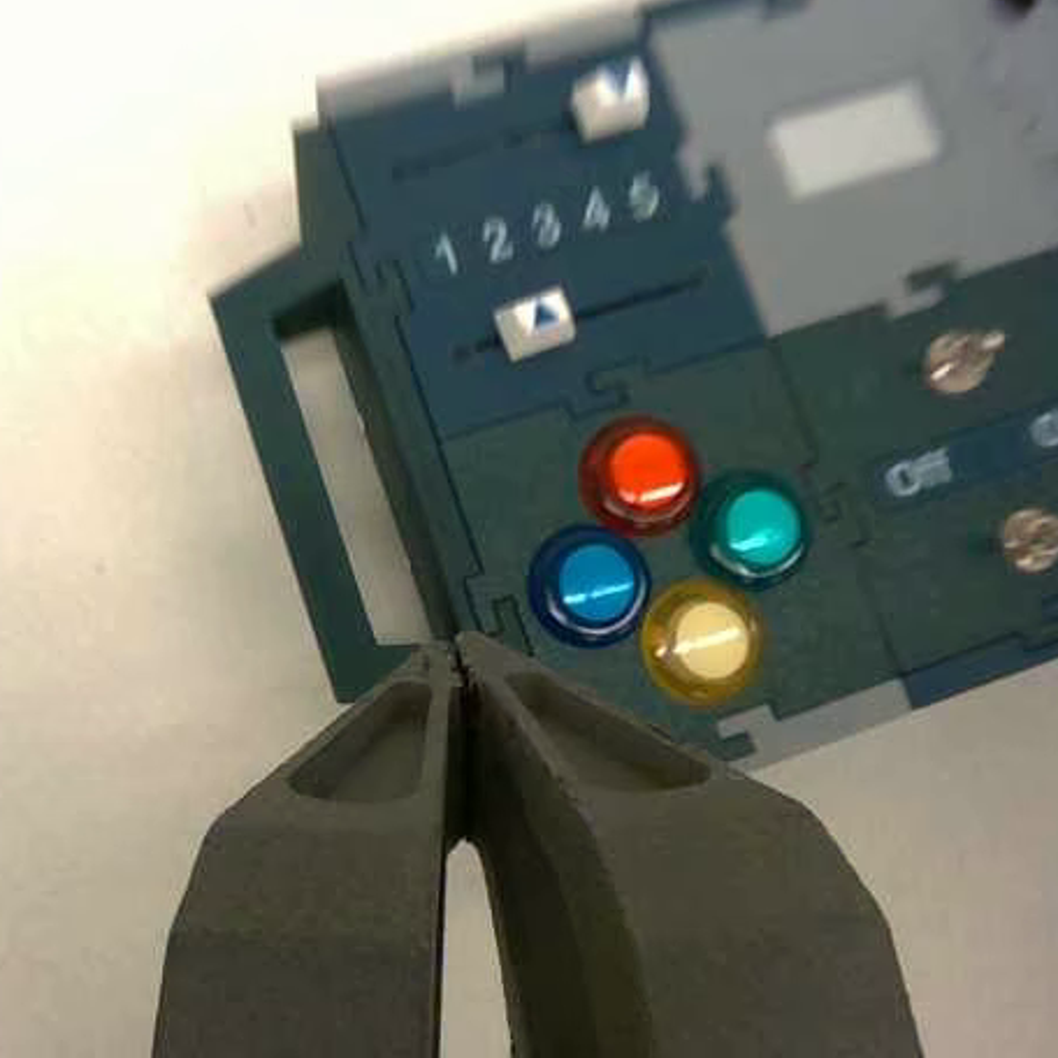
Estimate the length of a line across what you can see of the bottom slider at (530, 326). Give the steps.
Physical size: about 1.9 cm
Edge pixels: (501, 337), (570, 312)
Size in the image = sqrt((570 - 501)^2 + (337 - 312)^2) = 73 px
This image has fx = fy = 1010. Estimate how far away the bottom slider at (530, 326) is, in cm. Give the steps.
Distance = focal length * physical size / size in the image = 1010 * 1.9 / 73 = 26.3 cm
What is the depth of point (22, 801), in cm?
33.4
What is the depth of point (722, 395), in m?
0.277
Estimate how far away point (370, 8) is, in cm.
38.6
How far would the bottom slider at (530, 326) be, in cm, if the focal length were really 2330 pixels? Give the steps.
Distance = focal length * physical size / size in the image = 2330 * 1.9 / 73 = 60.6 cm
